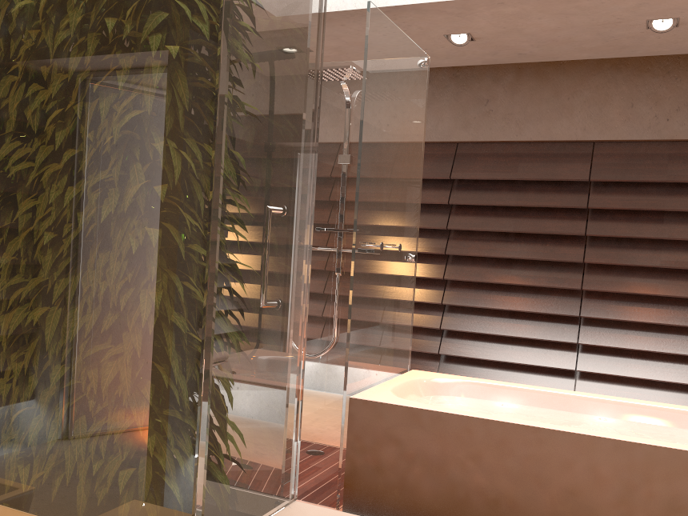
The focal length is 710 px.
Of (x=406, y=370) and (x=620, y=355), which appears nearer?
(x=406, y=370)

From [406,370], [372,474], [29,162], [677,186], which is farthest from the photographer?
[677,186]

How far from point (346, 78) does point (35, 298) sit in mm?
2782

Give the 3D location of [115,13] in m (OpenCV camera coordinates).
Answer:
(-0.40, -0.43, 1.24)

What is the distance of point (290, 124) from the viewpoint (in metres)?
1.35

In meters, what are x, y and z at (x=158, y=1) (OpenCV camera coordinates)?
(-0.32, -0.44, 1.20)

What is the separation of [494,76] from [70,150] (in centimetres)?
451

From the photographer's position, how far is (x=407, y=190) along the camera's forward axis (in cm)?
366

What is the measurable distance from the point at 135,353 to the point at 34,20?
654 mm

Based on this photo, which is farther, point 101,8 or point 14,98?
point 14,98

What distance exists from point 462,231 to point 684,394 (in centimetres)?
186

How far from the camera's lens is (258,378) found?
1297mm

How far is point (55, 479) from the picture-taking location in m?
1.28

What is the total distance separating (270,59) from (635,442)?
2.08m

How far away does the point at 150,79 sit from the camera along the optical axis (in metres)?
1.20

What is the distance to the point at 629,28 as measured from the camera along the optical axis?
164 inches

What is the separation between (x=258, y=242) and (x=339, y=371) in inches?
113

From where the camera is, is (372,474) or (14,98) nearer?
(14,98)

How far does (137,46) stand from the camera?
1216mm

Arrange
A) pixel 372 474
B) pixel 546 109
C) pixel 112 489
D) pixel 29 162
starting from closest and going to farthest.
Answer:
pixel 112 489 < pixel 29 162 < pixel 372 474 < pixel 546 109

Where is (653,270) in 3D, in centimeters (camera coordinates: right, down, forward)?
(210, 9, 490)

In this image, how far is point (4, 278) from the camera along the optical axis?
134cm

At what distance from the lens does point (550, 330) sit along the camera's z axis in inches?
201
